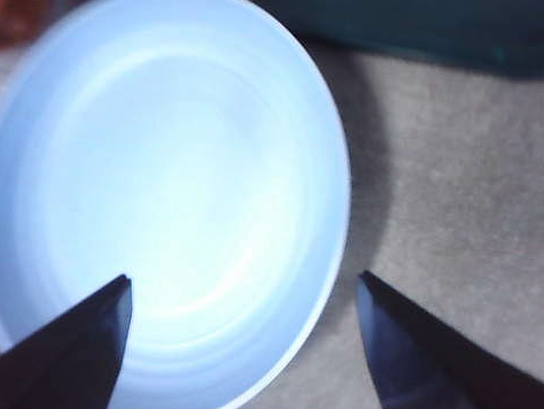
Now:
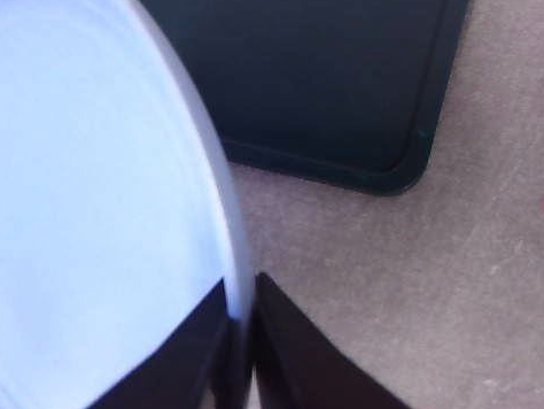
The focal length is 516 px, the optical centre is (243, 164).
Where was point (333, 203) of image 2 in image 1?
[447, 94]
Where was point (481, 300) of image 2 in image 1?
out of view
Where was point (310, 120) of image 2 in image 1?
out of view
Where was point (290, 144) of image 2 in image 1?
[387, 11]
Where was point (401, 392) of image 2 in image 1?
[539, 359]
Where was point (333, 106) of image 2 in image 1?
out of view
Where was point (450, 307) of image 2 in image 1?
out of view
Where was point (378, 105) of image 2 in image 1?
out of view
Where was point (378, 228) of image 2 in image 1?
[516, 128]
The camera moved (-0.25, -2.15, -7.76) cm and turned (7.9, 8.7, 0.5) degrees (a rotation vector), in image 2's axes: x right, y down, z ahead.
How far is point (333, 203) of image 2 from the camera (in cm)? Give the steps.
In image 1: (447, 94)
Lens distortion: small
With the camera's turn undone = (447, 94) rotated by (-7.9, -8.7, -0.5) degrees = (359, 166)
Disparity in y = 166 − 203 = -37 px
Pixels from centre = 166 − 164 = 2 px
Depth = (focal length × move down − pixels from centre × move ahead) / disparity = (516 × (-2.15) − 2 × (-7.76)) / (-37) = (-1109.4 − (-15.52)) / (-37) = -1093.88 / (-37) = 29.6 cm
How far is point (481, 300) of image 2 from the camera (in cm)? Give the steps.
In image 1: out of view, so can't triangulate
Estimated depth ≈ 26.6 cm
